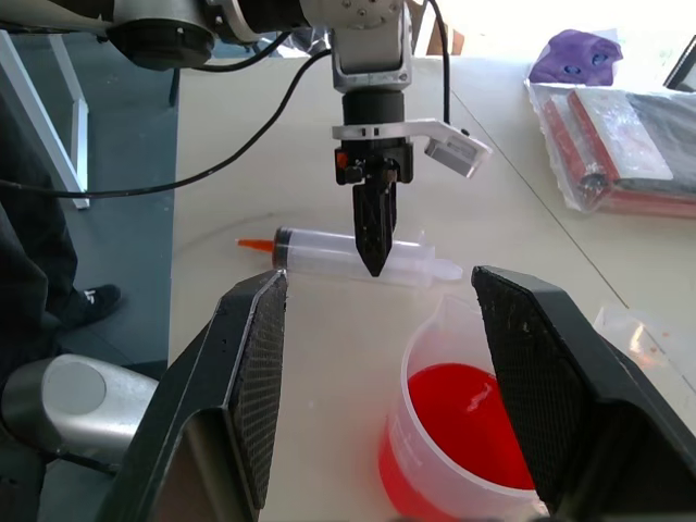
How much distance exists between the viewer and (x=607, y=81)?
24.61 inches

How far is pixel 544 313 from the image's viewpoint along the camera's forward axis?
0.070m

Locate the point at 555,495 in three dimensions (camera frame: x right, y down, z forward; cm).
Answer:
(3.4, 3.8, 6.8)

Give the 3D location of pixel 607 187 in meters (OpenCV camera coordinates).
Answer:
(0.271, -0.073, 0.438)

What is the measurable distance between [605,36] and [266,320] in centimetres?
75.0

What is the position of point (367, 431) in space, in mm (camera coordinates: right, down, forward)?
(15, 111, 275)

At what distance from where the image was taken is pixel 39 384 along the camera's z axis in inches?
14.95

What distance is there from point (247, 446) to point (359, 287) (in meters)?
0.296

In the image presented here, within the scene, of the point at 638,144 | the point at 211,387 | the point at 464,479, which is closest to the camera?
the point at 211,387

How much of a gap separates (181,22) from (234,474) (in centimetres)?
26.5

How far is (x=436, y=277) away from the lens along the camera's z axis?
0.371 metres

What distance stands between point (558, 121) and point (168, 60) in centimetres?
44.7

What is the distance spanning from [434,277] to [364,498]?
18.6 cm

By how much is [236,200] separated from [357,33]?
7.85 inches

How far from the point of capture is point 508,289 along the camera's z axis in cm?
8.4

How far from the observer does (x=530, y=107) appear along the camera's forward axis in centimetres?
61.5

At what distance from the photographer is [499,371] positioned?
0.089 metres

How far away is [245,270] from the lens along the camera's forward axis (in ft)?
1.184

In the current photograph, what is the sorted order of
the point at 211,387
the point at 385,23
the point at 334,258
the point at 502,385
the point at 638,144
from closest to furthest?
the point at 211,387 → the point at 502,385 → the point at 385,23 → the point at 334,258 → the point at 638,144

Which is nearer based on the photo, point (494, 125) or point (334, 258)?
point (334, 258)

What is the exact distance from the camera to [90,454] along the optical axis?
0.408 meters

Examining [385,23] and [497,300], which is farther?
[385,23]
